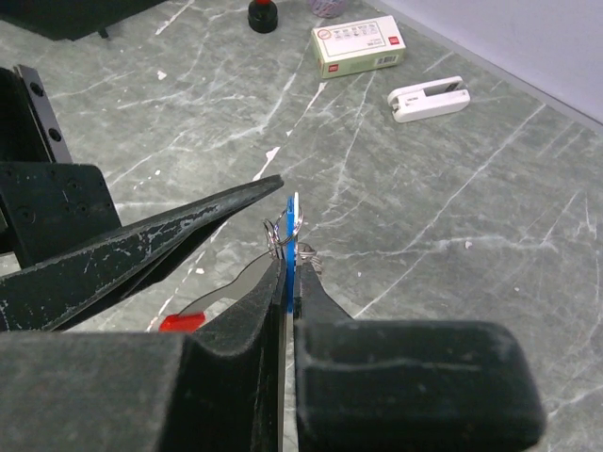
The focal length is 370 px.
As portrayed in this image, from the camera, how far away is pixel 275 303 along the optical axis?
98mm

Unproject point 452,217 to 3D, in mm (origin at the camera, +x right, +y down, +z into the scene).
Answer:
(177, -8, 455)

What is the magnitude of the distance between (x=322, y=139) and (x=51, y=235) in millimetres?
366

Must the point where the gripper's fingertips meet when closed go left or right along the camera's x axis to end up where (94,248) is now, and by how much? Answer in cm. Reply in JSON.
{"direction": "left", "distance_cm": 6.2}

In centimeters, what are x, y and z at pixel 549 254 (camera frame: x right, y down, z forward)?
(29.8, 3.9, 45.3)

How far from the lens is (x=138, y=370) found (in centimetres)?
3.2

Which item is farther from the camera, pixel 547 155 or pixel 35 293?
pixel 547 155

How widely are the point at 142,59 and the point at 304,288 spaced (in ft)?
1.58

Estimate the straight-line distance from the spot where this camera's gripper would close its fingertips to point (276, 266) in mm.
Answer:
17

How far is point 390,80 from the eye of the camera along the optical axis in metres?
0.50

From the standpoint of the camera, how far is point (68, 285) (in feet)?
0.35

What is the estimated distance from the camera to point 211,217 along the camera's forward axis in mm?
132

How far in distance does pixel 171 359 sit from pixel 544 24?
596 millimetres

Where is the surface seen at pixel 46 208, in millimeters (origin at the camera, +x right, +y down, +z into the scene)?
(-98, -6, 137)

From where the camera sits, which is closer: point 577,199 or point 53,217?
point 53,217

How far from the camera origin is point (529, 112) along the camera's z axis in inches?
20.15

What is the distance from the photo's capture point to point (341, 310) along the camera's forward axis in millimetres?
92

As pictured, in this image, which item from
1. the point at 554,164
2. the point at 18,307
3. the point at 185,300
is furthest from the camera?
the point at 554,164

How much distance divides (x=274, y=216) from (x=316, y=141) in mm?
111

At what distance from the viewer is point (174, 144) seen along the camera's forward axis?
445 millimetres

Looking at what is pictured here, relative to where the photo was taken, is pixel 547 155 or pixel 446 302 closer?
pixel 446 302

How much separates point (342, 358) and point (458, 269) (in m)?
0.44

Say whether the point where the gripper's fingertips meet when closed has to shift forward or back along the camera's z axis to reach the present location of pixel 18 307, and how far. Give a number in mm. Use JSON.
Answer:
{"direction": "back", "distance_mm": 52}

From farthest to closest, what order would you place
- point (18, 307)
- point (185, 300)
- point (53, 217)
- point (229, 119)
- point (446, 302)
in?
point (229, 119) > point (446, 302) > point (185, 300) > point (53, 217) > point (18, 307)

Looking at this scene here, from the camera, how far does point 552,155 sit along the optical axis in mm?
495

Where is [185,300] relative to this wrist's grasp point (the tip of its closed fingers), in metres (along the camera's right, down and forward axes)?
(-0.129, 0.066, 0.245)

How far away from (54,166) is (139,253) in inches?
2.46
